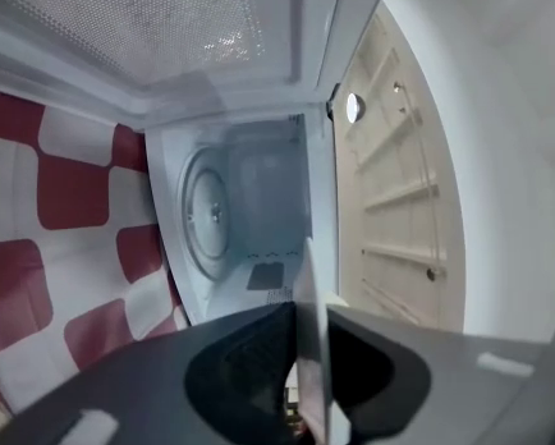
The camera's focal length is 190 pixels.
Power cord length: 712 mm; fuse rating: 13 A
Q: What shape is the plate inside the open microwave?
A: Round
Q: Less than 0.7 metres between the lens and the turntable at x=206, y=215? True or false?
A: true
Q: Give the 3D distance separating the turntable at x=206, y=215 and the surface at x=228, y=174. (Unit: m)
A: 0.16
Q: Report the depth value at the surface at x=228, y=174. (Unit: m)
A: 0.46
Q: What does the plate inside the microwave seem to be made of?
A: Clear glass
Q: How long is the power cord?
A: 712 mm
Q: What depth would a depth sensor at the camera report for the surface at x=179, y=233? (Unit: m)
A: 0.25
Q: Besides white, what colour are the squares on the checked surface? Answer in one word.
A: Red
